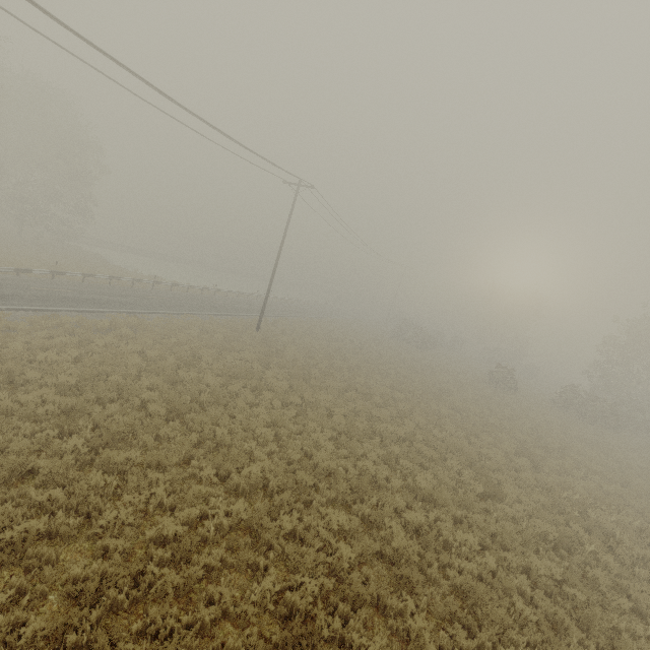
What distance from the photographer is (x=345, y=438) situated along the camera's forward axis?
12898mm

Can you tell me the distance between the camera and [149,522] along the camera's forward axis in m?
7.06

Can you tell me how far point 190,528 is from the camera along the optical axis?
7207 millimetres

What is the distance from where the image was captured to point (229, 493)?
28.0ft

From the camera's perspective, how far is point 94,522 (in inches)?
255

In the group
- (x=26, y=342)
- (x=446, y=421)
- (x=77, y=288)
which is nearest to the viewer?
(x=26, y=342)

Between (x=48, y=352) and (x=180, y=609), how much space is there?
10427mm

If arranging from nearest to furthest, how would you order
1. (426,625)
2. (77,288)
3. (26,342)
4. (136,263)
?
1. (426,625)
2. (26,342)
3. (77,288)
4. (136,263)

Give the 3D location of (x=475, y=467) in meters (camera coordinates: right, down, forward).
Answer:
(6.35, 6.01, 13.69)

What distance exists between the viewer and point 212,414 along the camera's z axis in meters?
11.6

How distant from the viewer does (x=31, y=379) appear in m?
10.8

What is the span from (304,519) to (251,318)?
25.2m

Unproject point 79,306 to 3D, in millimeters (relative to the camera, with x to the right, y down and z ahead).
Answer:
(-14304, -1096, 18953)

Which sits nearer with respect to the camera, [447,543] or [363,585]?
[363,585]

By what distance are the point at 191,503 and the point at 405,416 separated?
11781 mm

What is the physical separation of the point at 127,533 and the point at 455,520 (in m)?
9.05

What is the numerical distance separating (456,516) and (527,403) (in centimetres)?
2354

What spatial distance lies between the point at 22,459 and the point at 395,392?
57.6 ft

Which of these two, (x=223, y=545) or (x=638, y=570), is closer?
(x=223, y=545)

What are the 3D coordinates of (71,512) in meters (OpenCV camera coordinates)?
(-5.04, 3.73, 6.46)

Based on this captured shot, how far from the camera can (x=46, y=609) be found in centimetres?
505

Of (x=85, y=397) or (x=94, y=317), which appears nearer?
(x=85, y=397)

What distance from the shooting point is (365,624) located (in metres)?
6.29
